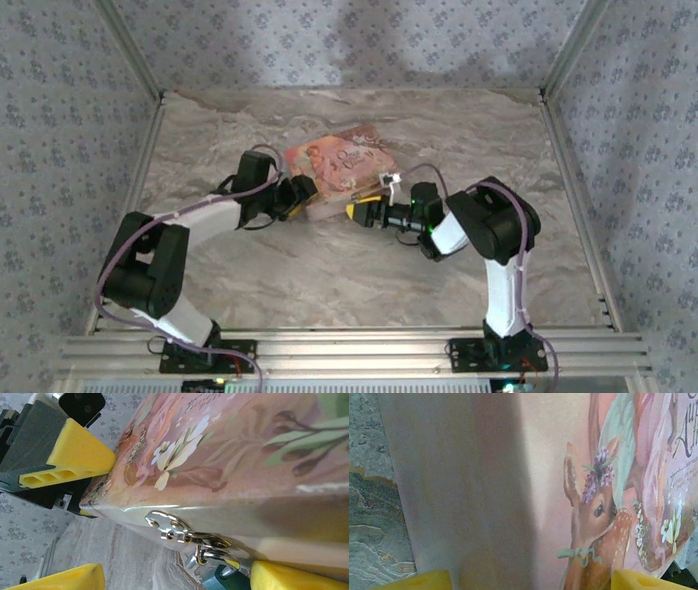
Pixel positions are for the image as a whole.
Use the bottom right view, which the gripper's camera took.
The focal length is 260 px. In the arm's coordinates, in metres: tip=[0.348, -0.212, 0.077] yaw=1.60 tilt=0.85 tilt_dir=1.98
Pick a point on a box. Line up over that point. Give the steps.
Box: pixel (510, 462)
Going straight down, the gripper lands at: (529, 584)
Offset right in the image ≈ -0.023 m
Offset up in the image ≈ 0.046 m
Image right, in the arm's axes = (cos(yaw), sin(yaw)) = (cos(1.60), sin(1.60)) = (-0.029, 1.000)
Image up, in the arm's axes = (-sin(yaw), cos(yaw)) = (-1.000, -0.029)
Move = offset right × image right + offset up × image up = -0.023 × (-0.029, 1.000) + 0.046 × (-1.000, -0.029) = (-0.045, -0.024) m
Goal = tip + move = (0.348, -0.212) + (-0.045, -0.024) = (0.303, -0.236) m
Length of the move = √((-0.045)² + (-0.024)²) = 0.051 m
Lined up before moving (within 0.02 m)? 0.051 ≥ 0.02, so no
